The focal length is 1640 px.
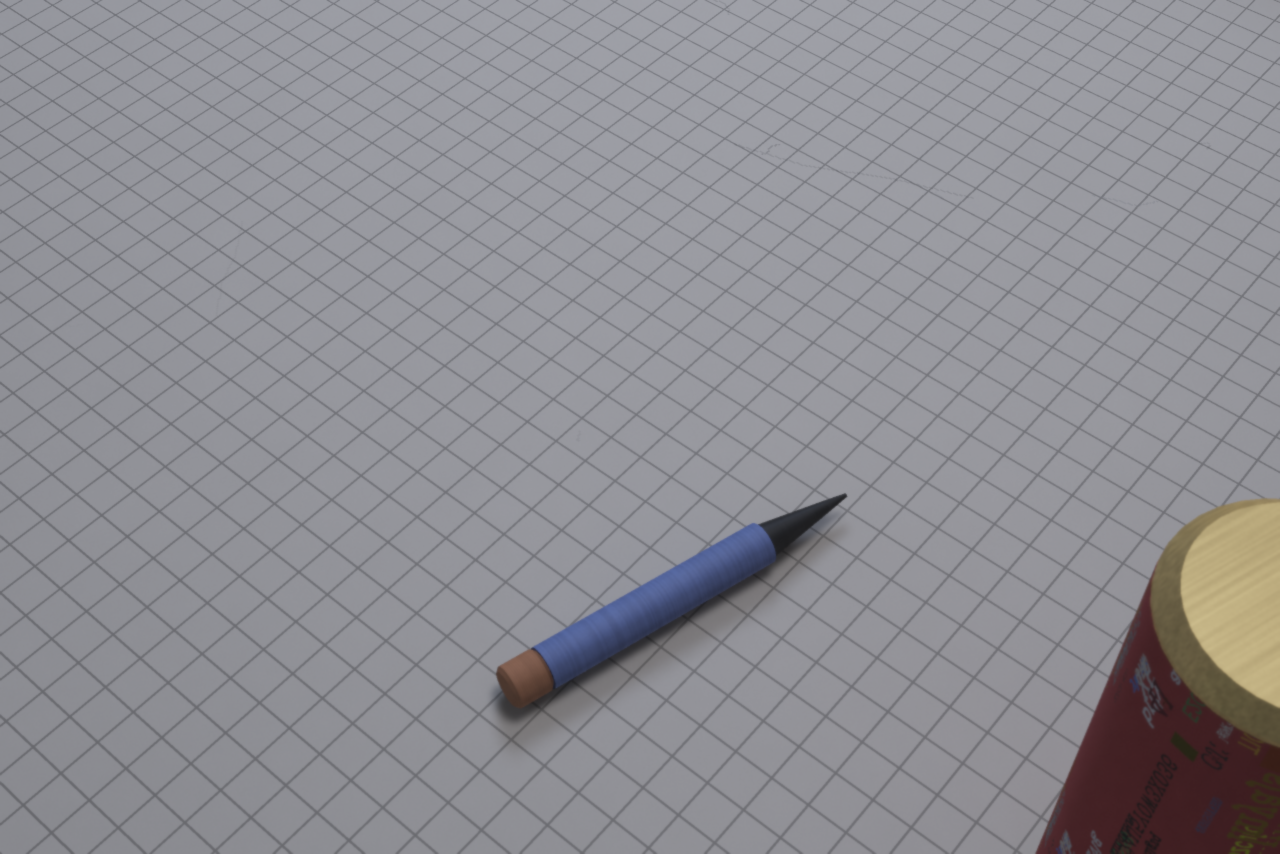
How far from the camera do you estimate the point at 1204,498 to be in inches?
18.31

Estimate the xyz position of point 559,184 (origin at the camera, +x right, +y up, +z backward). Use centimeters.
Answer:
(-2.7, 8.1, -55.0)

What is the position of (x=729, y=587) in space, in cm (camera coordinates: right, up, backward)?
(2.4, -4.3, -44.1)

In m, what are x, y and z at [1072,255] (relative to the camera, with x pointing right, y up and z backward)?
(0.139, 0.055, -0.527)

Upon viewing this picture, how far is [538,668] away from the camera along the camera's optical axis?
16.40 inches

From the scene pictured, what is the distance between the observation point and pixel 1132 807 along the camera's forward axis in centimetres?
31.1

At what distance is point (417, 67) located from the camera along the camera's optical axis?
0.589 m

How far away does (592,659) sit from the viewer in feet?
1.387

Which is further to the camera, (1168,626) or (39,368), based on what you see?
(39,368)

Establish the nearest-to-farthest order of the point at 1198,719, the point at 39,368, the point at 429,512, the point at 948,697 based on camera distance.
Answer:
the point at 1198,719 → the point at 948,697 → the point at 429,512 → the point at 39,368

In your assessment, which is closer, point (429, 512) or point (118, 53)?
point (429, 512)

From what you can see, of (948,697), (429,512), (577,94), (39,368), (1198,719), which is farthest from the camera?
(577,94)

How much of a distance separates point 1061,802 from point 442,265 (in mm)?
267

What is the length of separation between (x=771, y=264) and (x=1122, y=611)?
0.158 metres

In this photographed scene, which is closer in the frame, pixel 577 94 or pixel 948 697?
pixel 948 697

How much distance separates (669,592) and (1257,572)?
176 millimetres

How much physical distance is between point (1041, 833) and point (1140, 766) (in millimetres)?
104

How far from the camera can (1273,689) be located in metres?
0.272

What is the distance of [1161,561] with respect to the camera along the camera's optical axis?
0.293 metres

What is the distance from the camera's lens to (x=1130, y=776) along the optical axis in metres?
0.307

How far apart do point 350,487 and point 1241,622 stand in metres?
0.265

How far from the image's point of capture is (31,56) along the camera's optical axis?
0.594 metres

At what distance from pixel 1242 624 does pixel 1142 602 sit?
0.81 inches
